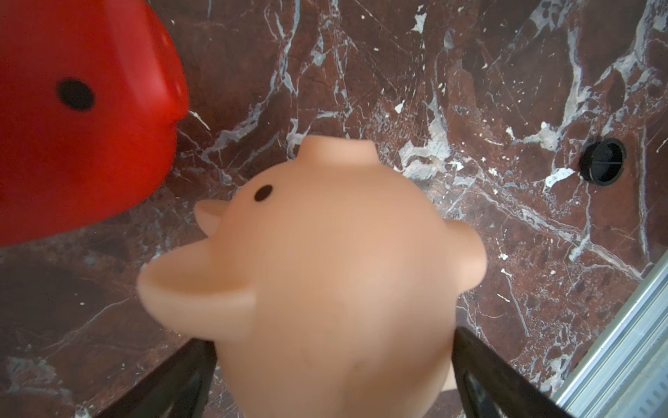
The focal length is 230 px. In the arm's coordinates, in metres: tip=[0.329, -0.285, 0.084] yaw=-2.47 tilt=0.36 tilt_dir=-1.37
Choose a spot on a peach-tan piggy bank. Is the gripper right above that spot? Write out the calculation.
Peach-tan piggy bank: pixel (321, 283)
Going straight down, the gripper lands at: (332, 340)
Offset right in the image ≈ -0.008 m
Offset up in the image ≈ 0.035 m
Image right, in the arm's axes = (cos(yaw), sin(yaw)) = (cos(-2.47), sin(-2.47)) = (-0.783, -0.622)
Image up, in the arm's axes = (-sin(yaw), cos(yaw)) = (0.622, -0.783)
Move = offset right × image right + offset up × image up = -0.008 × (-0.783, -0.622) + 0.035 × (0.622, -0.783) = (0.028, -0.022) m
Target = tip + move = (0.329, -0.285) + (0.028, -0.022) = (0.357, -0.307) m
Length of the move = √(0.028² + (-0.022)²) = 0.036 m
Lined up (within 0.02 m)? 0.036 ≥ 0.02, so no
